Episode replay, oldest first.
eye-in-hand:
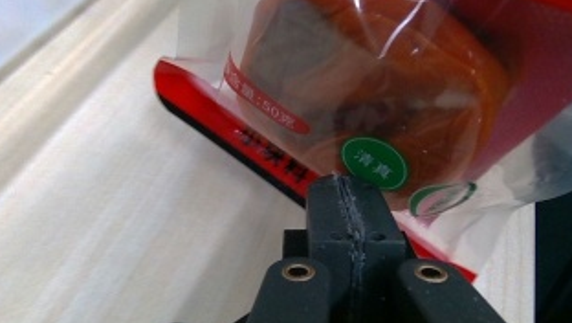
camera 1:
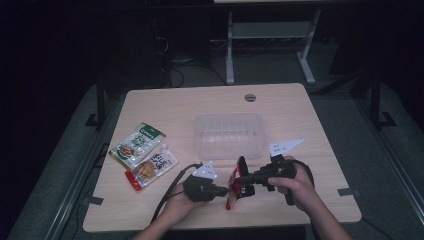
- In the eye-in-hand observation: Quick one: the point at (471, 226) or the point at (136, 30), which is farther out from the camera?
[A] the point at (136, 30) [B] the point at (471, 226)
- [A]
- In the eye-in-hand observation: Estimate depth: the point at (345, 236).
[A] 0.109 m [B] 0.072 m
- [B]
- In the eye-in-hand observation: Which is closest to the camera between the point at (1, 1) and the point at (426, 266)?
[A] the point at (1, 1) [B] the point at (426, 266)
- [B]
